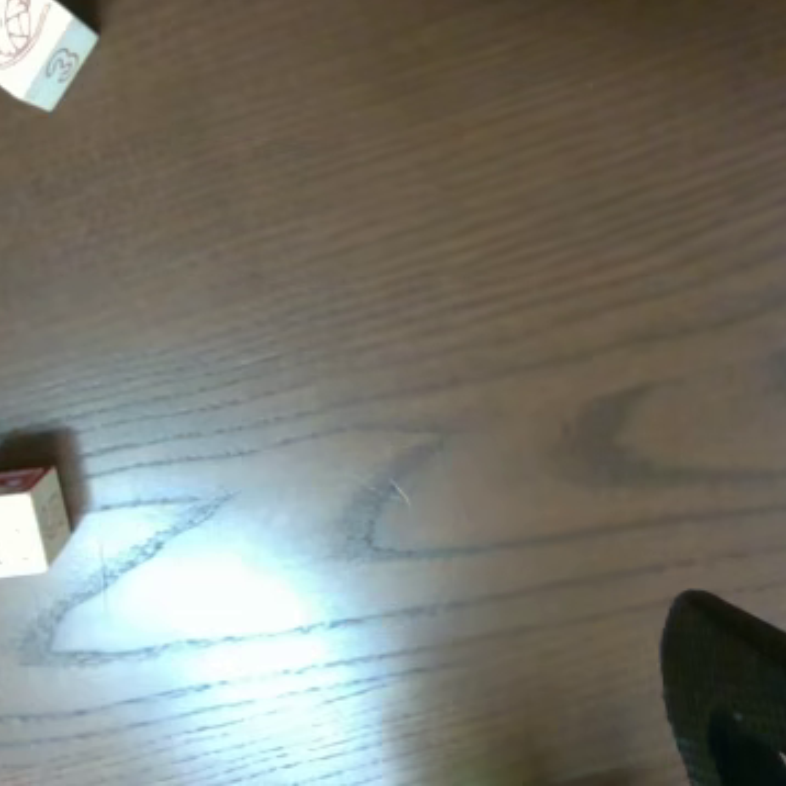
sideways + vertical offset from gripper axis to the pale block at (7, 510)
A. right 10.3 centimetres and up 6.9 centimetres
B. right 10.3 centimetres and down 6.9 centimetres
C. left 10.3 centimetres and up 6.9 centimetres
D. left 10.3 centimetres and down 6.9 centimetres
D.
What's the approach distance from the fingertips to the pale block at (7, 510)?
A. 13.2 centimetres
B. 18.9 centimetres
A.
